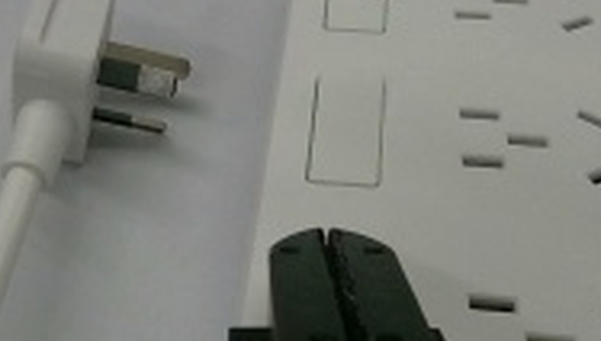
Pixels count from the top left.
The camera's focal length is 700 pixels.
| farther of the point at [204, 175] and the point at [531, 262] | the point at [204, 175] |
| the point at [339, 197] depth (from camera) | 13 cm |
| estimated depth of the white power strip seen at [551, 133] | 14 cm |
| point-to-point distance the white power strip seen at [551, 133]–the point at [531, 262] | 3 cm |
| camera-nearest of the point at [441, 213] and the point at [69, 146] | the point at [441, 213] |
